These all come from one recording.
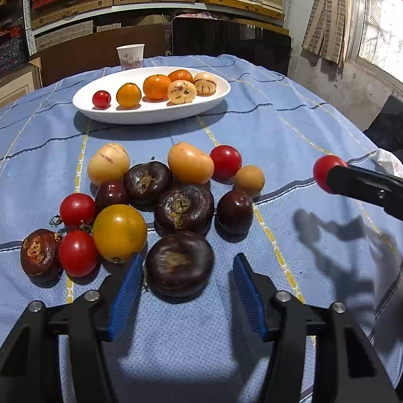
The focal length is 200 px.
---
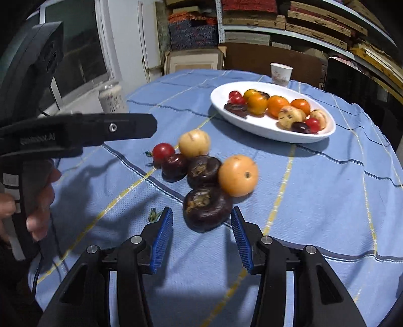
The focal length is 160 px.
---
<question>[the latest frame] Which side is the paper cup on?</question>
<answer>right</answer>
